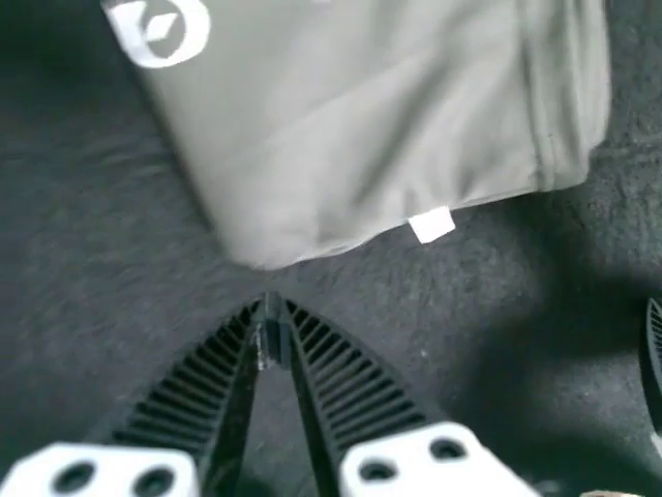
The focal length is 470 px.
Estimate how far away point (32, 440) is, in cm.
26.0
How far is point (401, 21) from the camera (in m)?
0.205
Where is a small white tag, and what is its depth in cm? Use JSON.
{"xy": [430, 224], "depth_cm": 22.2}
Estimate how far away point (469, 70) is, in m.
0.205
